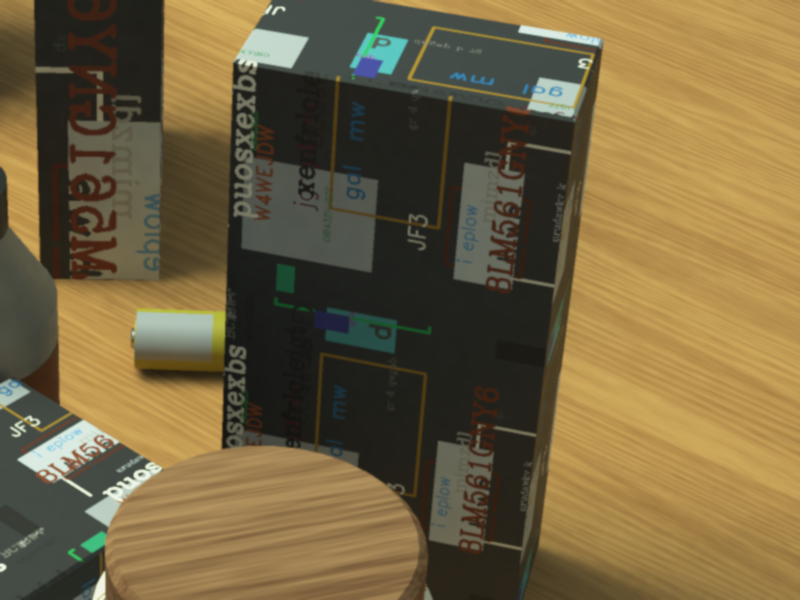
**Question:** Can you tell me whether point column 452, row 361 or point column 215, row 357 is closer to the camera?
**Answer:** That would be point column 452, row 361.

**Question:** From where the camera stands, is the box at column 409, row 261 or point column 604, row 87 closer?
**Answer:** That would be the box at column 409, row 261.

**Question:** Point column 339, row 533 — depth? Use millimeters.
**Answer:** 507 mm.

**Question:** farther from camera: point column 568, row 187 or point column 694, row 259?
**Answer:** Point column 694, row 259 lies farther out.

**Question:** Estimate, in the real 3D scene, the distance from the box at column 409, row 261 to point column 452, row 361. Use millimeters.
**Answer:** Close to 30 mm.

